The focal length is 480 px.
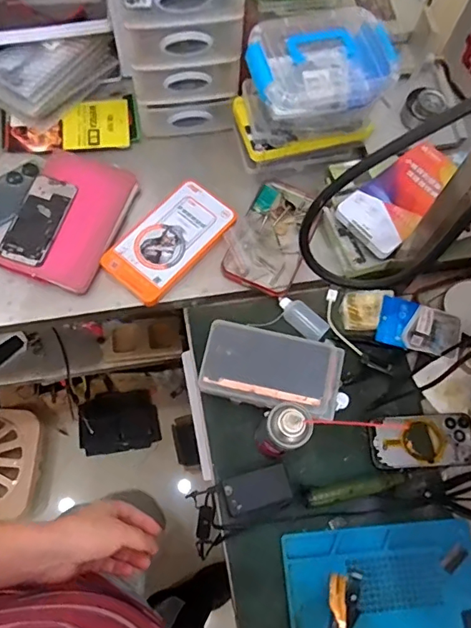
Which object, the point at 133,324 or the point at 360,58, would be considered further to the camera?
the point at 133,324

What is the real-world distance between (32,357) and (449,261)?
29.50 inches

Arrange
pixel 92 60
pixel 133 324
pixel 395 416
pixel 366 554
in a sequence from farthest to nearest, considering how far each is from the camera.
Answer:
pixel 133 324, pixel 92 60, pixel 395 416, pixel 366 554

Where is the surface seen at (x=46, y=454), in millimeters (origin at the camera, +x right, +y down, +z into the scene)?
(-531, 396, 1309)

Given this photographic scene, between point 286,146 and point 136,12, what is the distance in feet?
0.83

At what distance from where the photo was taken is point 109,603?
0.40 meters

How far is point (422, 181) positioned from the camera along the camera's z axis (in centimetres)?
72.3

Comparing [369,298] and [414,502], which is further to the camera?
[369,298]

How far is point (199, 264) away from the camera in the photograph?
70.4 cm

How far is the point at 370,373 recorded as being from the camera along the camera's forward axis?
0.71 meters

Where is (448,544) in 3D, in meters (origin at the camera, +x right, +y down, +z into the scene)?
(0.277, 0.300, 0.617)

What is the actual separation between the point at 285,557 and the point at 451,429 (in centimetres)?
28.8

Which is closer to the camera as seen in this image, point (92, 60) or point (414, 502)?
point (414, 502)

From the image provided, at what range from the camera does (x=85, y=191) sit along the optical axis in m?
0.72

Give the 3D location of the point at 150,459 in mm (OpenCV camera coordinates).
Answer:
(-246, 419, 1352)

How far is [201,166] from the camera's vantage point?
0.79 m

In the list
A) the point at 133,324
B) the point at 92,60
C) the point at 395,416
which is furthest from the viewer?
the point at 133,324

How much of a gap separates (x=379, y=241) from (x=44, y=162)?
52.1 centimetres

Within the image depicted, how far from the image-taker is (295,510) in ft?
2.02

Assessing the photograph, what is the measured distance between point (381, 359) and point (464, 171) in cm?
27.4

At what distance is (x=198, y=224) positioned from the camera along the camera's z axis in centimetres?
71.9

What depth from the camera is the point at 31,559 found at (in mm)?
401

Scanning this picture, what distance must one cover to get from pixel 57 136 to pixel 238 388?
0.49 metres
